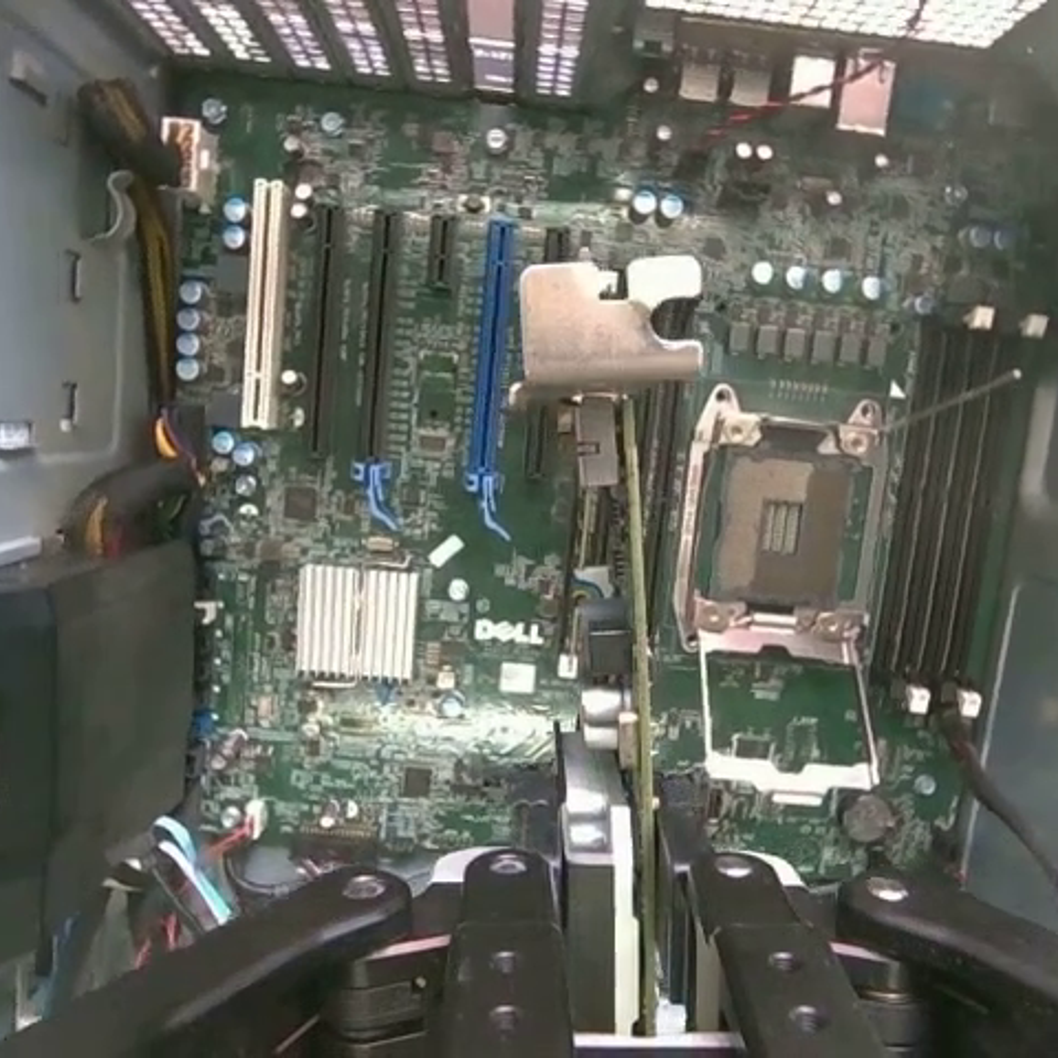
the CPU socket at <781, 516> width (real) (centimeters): 8
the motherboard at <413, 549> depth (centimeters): 33
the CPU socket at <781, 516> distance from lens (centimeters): 33
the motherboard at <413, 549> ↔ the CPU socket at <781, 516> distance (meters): 0.14
